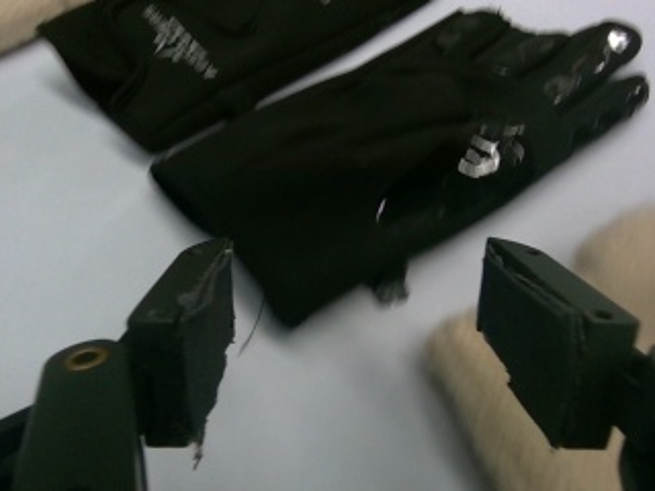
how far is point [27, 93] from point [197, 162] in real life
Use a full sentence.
As the crow flies, point [197, 162] to point [27, 93] is 115 mm.

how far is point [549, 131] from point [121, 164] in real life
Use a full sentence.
As the crow flies, point [121, 164] to point [549, 131] is 175 mm.

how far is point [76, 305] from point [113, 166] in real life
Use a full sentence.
As the crow flies, point [113, 166] to point [76, 305] is 64 mm.

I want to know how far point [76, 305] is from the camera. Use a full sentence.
Point [76, 305] sits 155 mm from the camera.

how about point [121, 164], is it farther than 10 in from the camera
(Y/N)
N

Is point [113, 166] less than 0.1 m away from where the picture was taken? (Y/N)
N

